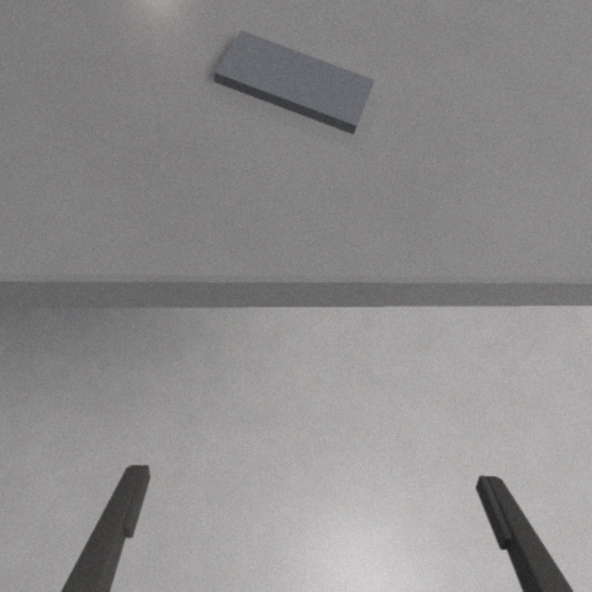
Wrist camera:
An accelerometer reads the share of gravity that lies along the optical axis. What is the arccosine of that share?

27 degrees

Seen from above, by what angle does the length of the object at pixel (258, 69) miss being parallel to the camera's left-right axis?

19 degrees

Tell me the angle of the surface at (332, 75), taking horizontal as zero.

0 degrees

